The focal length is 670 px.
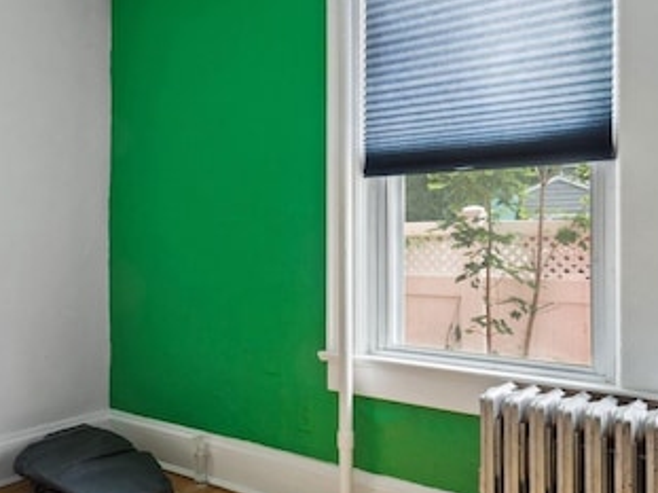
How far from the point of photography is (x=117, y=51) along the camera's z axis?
295cm

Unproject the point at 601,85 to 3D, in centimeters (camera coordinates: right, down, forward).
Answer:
(71, -43, 191)

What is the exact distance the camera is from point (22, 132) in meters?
2.62

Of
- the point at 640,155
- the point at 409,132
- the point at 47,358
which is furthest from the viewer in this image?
the point at 47,358

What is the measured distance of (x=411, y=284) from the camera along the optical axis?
231cm

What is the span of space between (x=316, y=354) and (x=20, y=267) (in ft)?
4.16

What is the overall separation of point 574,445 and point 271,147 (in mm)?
1393

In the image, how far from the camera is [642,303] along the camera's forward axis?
183cm

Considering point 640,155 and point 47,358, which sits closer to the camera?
point 640,155

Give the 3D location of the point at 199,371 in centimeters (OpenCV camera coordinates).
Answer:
(-52, 50, 265)

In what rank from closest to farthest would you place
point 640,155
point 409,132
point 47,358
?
point 640,155, point 409,132, point 47,358

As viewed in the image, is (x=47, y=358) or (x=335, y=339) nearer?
(x=335, y=339)

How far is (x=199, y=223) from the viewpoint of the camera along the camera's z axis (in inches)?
105

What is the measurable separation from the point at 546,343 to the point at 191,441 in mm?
1387

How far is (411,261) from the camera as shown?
231 centimetres

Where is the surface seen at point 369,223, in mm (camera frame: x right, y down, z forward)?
(126, -77, 2316)

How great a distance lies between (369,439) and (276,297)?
60 centimetres

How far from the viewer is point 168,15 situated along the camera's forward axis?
277 cm

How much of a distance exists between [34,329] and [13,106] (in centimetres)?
91

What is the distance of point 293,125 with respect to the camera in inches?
94.8

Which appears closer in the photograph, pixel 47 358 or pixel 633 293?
pixel 633 293

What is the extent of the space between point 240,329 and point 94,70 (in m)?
1.35

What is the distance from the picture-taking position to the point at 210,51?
2.63 meters
